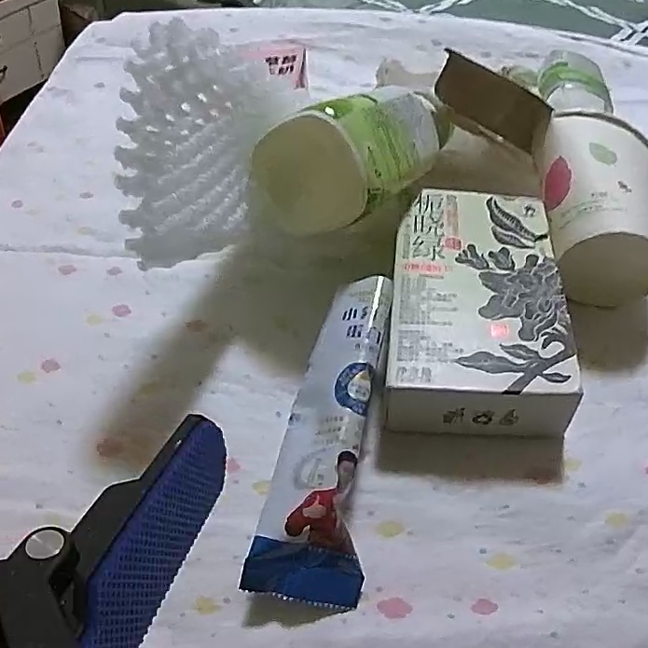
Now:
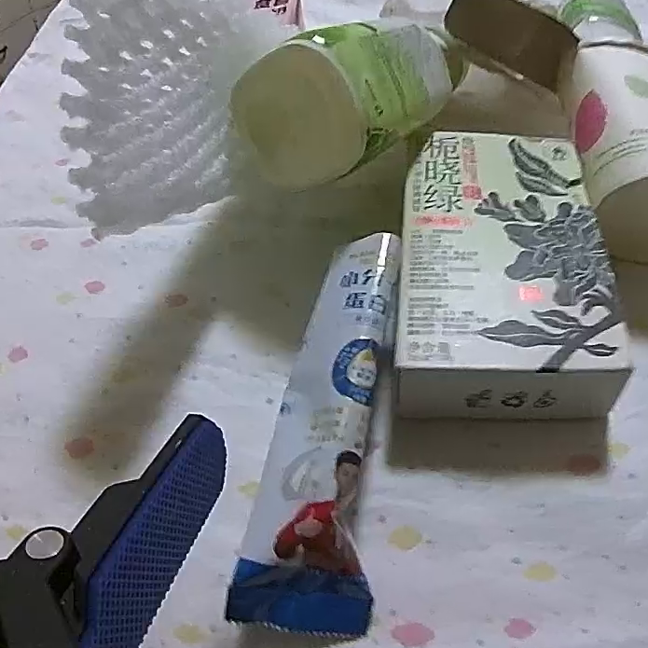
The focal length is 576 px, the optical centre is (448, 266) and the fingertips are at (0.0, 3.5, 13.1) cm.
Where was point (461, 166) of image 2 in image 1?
[444, 221]
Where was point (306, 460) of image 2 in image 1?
[312, 458]
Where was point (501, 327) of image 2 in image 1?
[474, 357]
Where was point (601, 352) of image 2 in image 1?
[556, 380]
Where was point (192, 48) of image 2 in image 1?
[221, 110]
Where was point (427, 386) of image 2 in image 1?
[411, 403]
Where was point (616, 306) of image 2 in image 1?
[570, 342]
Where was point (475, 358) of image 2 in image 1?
[451, 381]
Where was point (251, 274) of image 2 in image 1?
[261, 306]
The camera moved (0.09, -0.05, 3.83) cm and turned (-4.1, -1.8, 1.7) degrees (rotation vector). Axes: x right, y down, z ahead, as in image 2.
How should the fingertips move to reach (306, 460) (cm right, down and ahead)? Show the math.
Match in image 1: (312, 458)
Lens distortion: significant, but it mostly cancels in the depth
With the camera's turn undone = (312, 458) rotated by (4.1, 1.8, -1.7) degrees = (339, 416)
Parallax in y = 416 - 460 = -44 px
Pixels from centre = 416 - 266 = 150 px
Depth = (focal length * move down - pixels from centre * move ahead) / parallax = (576 * (-0.05) - 150 * 3.83) / (-44) = (-28.8 - 574.5) / (-44) = -603.3 / (-44) = 13.7 cm
Right of the camera: about -3.6 cm
Down from the camera: about 4.9 cm
From the fingertips = (right, down, depth) - fingertips = (-3.6, 4.9, 13.7) - (0.0, 3.5, 13.1) = (-3.6, 1.4, 0.6) cm
Between the fingers? maybe
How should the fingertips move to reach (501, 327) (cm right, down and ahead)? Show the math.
Match in image 1: (474, 357)
Lens distortion: small
With the camera's turn undone = (474, 357) rotated by (4.1, 1.8, -1.7) degrees = (494, 314)
Parallax in y = 314 - 327 = -13 px
Pixels from centre = 314 - 266 = 48 px
Depth = (focal length * move down - pixels from centre * move ahead) / parallax = (576 * (-0.05) - 48 * 3.83) / (-13) = (-28.8 - 183.84) / (-13) = -212.64 / (-13) = 16.4 cm
Right of the camera = (x - centre x) * depth / focal length = (501 - 448) * 16.4 / 576 = 1.5 cm
Down from the camera = (y - centre y) * depth / focal length = (327 - 266) * 16.4 / 576 = 1.7 cm
From the fingertips = (right, down, depth) - fingertips = (1.5, 1.7, 16.4) - (0.0, 3.5, 13.1) = (1.5, -1.8, 3.3) cm
Between the fingers? no
